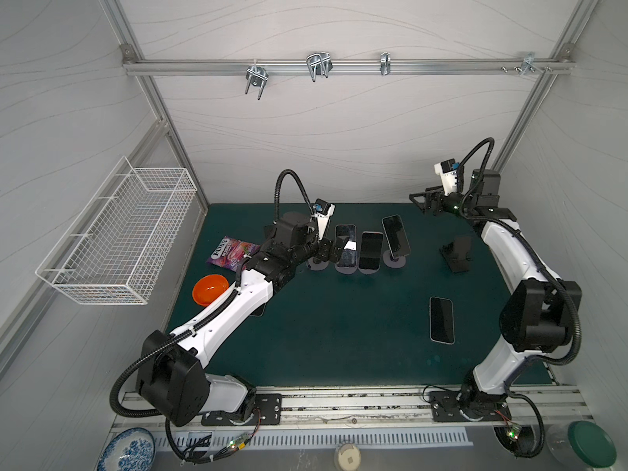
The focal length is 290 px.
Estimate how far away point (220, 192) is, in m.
1.221
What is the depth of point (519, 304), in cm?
49.5
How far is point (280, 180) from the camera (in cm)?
56.7
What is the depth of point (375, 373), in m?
0.820
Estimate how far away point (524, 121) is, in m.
0.961
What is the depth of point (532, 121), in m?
0.957
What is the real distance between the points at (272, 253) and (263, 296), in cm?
10.6
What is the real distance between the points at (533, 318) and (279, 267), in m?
0.458
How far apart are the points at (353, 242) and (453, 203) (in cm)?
35.2
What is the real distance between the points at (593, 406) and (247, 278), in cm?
95.5
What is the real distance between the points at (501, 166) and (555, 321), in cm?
77.1
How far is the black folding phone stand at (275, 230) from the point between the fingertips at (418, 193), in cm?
48.3
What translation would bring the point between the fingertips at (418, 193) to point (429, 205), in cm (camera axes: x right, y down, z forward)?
0.4, 4.5, -8.5
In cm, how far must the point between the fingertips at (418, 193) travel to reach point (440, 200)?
10.5
